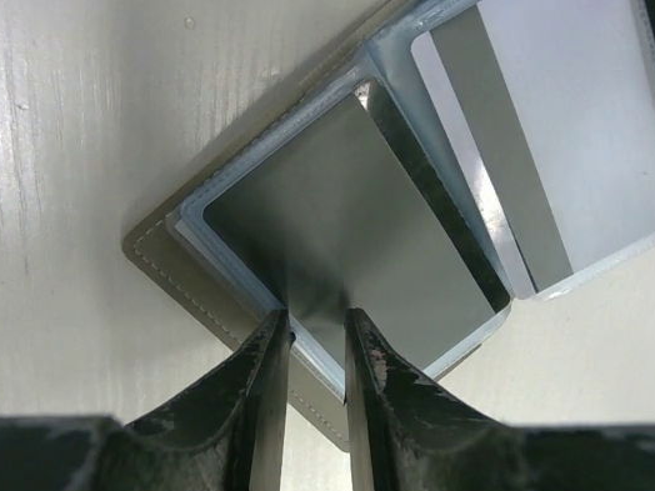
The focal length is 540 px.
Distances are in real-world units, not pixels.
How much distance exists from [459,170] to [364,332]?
5.3 cm

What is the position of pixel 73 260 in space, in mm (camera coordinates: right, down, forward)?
(-60, 4, 125)

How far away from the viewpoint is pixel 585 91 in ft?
0.469

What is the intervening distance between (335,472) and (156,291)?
92 mm

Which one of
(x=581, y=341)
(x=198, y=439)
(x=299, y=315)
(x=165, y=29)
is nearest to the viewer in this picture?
(x=198, y=439)

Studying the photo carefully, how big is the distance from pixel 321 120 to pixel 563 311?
0.412 ft

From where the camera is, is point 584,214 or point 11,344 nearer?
point 11,344

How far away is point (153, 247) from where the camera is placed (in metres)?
0.130

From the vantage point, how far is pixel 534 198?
0.151m

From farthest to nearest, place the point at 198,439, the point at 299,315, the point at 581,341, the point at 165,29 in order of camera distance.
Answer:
the point at 581,341, the point at 299,315, the point at 165,29, the point at 198,439

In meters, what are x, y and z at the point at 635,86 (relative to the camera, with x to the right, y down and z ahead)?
(0.083, -0.043, 0.145)

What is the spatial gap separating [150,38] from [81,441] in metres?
0.104

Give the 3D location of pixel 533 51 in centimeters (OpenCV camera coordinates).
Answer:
(5.2, -4.9, 13.6)

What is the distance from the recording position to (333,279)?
14.5cm

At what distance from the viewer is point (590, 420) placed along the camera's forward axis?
229 mm

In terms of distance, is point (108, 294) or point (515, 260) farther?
point (515, 260)

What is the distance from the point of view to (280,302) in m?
0.144

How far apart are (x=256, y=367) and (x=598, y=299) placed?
0.515 feet

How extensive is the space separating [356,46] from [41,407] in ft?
0.391

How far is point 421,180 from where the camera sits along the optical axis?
14.1 centimetres

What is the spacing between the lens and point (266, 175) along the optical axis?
12.9 cm

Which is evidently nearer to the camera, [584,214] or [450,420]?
[450,420]

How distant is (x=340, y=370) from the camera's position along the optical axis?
6.24 inches
